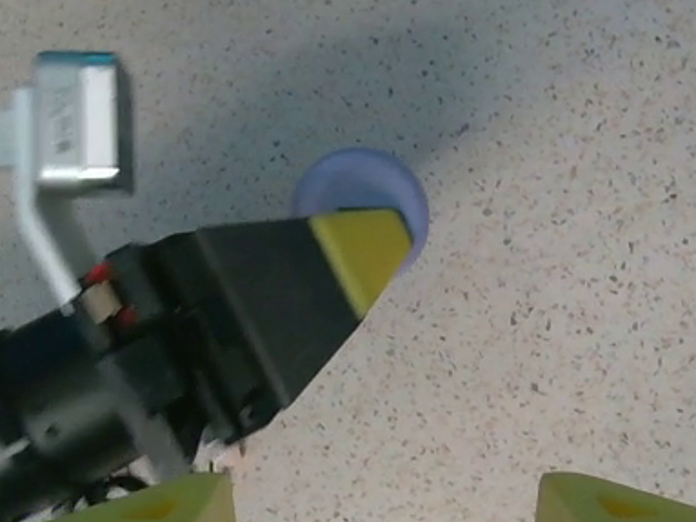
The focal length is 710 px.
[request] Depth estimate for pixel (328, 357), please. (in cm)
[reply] Pixel (328, 357) lies at roughly 21.5 cm from the camera.
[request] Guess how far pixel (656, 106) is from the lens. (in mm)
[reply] Pixel (656, 106) appears at a camera distance of 308 mm.
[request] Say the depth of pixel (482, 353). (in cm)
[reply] Pixel (482, 353) sits 32.8 cm from the camera.
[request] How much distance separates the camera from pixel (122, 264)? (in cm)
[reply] The camera is separated from pixel (122, 264) by 20.1 cm.
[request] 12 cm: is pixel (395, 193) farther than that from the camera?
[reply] yes
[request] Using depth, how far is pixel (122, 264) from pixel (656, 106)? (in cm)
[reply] As the crow flies, pixel (122, 264) to pixel (656, 106) is 23.7 cm.
